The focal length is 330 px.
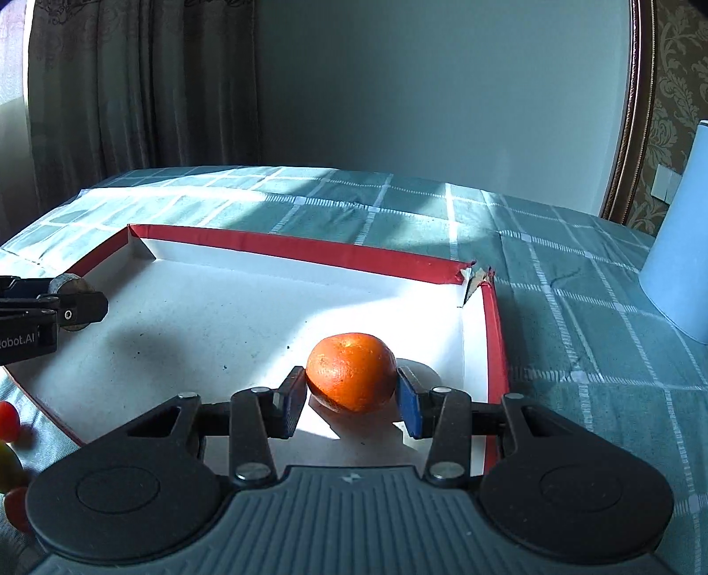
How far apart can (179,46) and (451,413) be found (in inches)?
43.82

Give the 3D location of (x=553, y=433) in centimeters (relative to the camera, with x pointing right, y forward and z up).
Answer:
(5.1, 6.7, -3.5)

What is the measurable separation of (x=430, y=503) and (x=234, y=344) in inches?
6.81

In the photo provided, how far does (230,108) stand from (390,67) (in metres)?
0.601

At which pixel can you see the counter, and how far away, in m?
[575, 354], 0.196 m

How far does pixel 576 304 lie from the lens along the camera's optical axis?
0.245m

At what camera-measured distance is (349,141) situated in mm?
1028

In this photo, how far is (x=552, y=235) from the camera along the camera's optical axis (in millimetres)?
358

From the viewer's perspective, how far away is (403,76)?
2.719 feet

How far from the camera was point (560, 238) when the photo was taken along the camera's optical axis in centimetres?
35.6

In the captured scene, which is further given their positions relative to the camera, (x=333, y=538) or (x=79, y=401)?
(x=79, y=401)

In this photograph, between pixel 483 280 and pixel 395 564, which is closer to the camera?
pixel 395 564

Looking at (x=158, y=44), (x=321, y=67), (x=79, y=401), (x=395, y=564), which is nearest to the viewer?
(x=395, y=564)

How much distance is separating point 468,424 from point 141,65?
108.7 centimetres

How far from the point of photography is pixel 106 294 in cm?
23.1

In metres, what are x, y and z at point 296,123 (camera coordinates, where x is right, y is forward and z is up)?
(-0.193, 1.072, 0.617)

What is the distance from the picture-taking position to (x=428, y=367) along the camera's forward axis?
7.46 inches

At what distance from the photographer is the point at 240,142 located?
113.8cm
